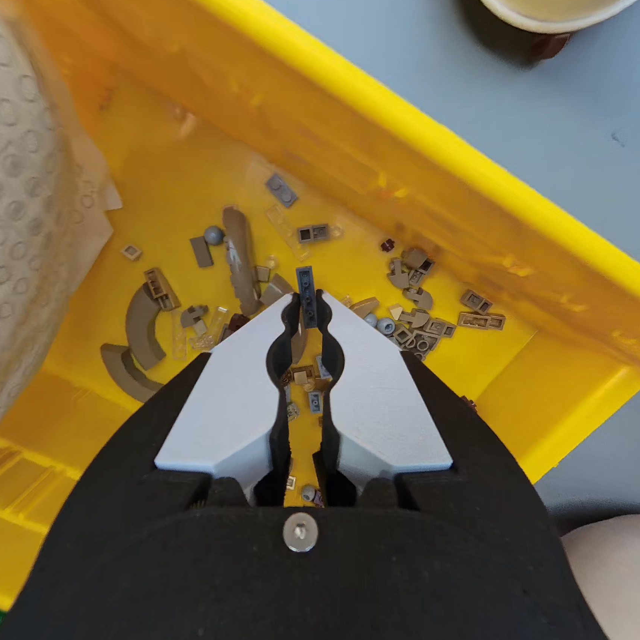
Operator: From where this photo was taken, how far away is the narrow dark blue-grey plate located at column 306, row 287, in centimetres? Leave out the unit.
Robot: 14.3
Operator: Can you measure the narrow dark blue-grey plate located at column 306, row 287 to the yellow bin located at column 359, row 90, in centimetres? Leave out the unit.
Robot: 9.0
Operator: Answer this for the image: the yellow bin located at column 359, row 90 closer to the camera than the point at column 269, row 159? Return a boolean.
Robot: true
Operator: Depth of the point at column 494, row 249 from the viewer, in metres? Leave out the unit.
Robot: 0.095
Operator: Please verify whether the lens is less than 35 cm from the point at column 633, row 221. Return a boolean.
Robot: true
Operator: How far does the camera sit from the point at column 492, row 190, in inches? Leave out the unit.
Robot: 2.6
